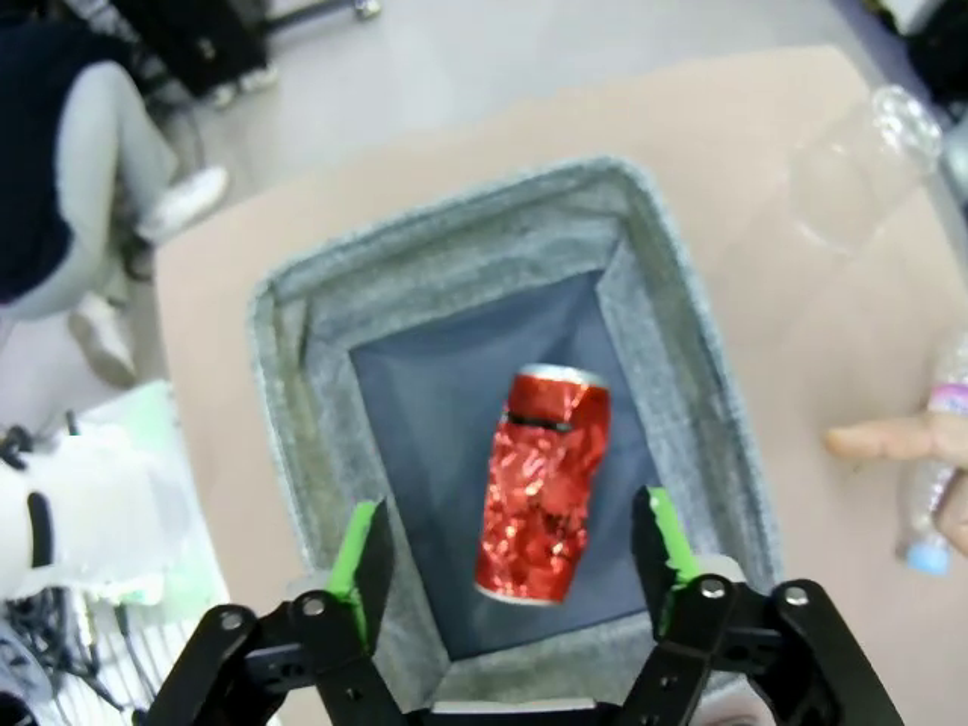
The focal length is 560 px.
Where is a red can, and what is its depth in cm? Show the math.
Location: (542, 483)
Endpoints: (521, 603), (563, 368)
Span in the image = sqrt((563 - 521)**2 + (603 - 368)**2) = 239 px
Real span ~ 12.3 cm
Depth = focal length * real span / span in the image = 560 * 12.3 / 239 = 28.8 cm
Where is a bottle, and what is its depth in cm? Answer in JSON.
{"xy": [926, 498], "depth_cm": 27.7}
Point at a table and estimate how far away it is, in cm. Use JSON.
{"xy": [755, 135], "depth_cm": 34.5}
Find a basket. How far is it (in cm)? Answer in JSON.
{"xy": [437, 242], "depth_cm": 31.4}
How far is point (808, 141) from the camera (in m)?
0.34
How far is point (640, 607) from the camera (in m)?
0.30
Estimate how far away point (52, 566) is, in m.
0.31
